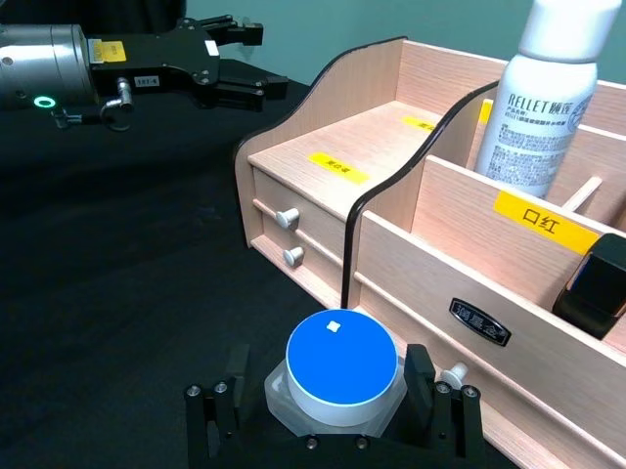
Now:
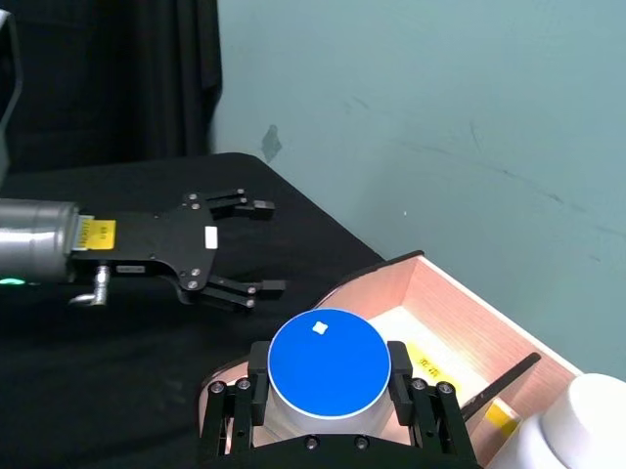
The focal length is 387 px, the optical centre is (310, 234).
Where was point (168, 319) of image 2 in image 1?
[188, 172]
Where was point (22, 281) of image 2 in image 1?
[53, 102]
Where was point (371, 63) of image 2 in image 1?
out of view
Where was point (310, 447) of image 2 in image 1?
on the gripper
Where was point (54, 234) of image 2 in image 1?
[73, 49]
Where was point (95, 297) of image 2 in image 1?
[122, 101]
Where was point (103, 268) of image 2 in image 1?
[122, 79]
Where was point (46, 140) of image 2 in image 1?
hidden
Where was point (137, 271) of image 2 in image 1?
[152, 83]
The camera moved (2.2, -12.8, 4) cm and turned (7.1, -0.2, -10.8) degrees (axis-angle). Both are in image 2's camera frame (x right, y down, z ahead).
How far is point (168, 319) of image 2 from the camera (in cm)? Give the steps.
Match in image 1: (188, 172)
Lens distortion: small
With the camera's turn undone = (188, 172) rotated by (-7.1, 0.2, 10.8) degrees = (200, 199)
Shift in y = 199 - 319 = -120 px
Pixels from centre = 199 - 234 = -35 px
Depth = (focal length * move down - pixels from centre * move ahead) / shift = (387 * (-12.8) - (-35) * 4) / (-120) = (-4953.6 - (-140)) / (-120) = -4813.6 / (-120) = 40.1 cm
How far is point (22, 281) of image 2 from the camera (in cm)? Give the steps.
Match in image 1: (53, 102)
Lens distortion: small
With the camera's turn undone = (53, 102) rotated by (-7.1, 0.2, 10.8) degrees = (89, 110)
Shift in y = 110 - 281 = -171 px
Pixels from centre = 110 - 234 = -124 px
Depth = (focal length * move down - pixels from centre * move ahead) / shift = (387 * (-12.8) - (-124) * 4) / (-171) = (-4953.6 - (-496)) / (-171) = -4457.6 / (-171) = 26.1 cm
